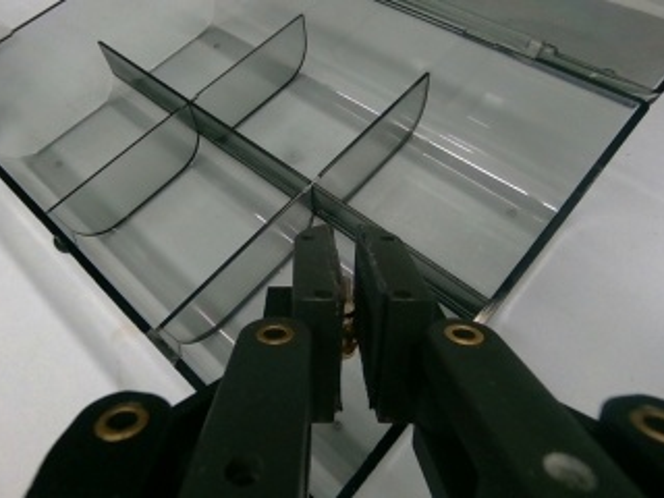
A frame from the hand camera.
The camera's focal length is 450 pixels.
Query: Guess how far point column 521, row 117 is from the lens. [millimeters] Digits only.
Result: 172
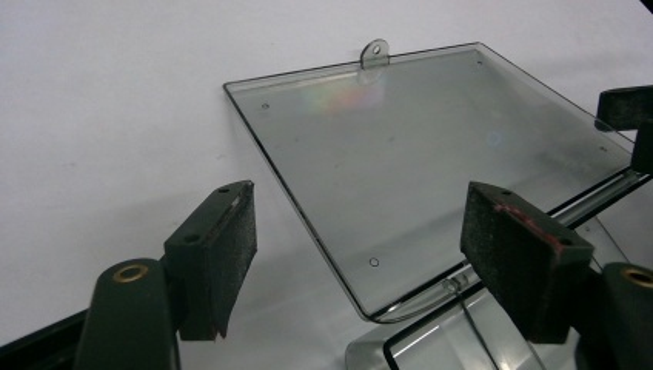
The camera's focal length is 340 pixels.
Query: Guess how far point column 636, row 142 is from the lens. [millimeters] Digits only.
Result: 147
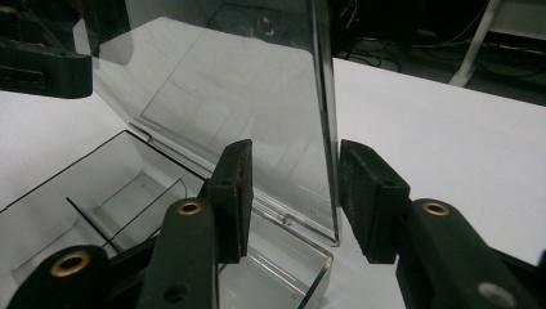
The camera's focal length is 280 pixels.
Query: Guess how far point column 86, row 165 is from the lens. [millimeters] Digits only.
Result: 201
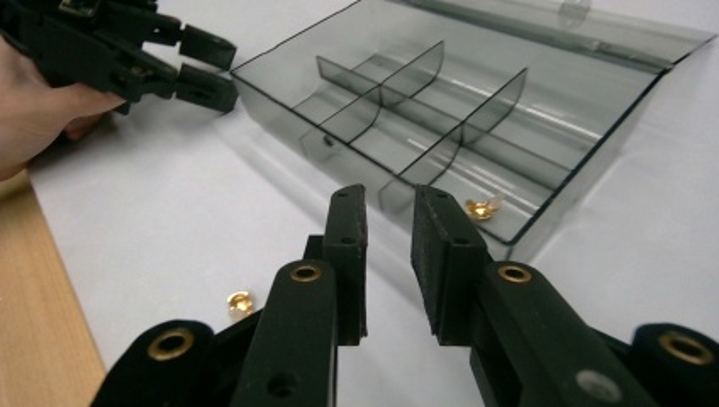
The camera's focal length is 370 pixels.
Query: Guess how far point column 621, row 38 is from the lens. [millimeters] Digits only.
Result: 256
